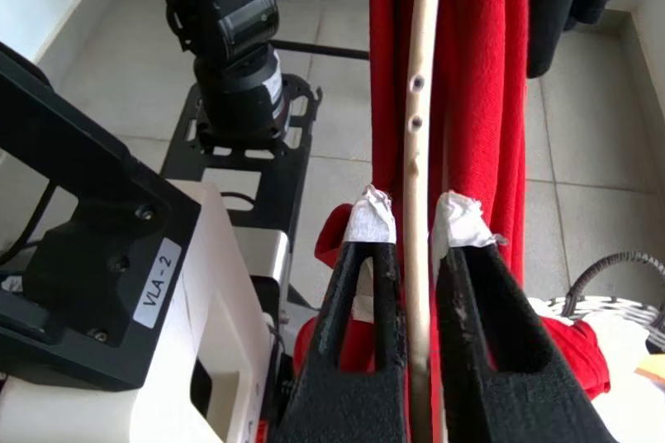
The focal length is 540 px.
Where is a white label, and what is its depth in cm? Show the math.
Position in the image: (152, 297)
Opposite edges: (142, 324), (172, 241)
Span in the image = sqrt((172 - 142)^2 + (324 - 241)^2) = 88 px
True span: about 3.9 cm
Depth = focal length * true span / span in the image = 540 * 3.9 / 88 = 23.9 cm
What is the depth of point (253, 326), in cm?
40.0
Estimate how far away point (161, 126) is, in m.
1.263
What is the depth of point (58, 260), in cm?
22.3
